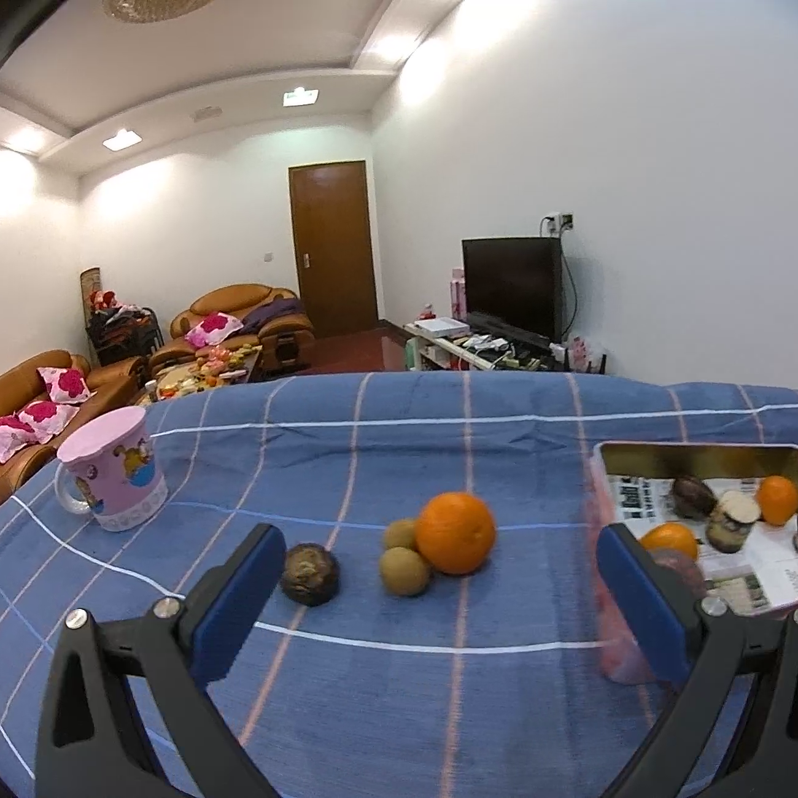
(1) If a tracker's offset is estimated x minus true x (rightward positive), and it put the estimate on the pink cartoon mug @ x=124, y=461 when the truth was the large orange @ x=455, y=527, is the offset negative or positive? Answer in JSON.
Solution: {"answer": "negative"}
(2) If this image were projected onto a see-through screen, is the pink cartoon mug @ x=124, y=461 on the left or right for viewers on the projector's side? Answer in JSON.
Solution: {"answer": "left"}
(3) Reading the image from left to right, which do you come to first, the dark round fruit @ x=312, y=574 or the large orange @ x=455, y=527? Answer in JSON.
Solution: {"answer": "the dark round fruit"}
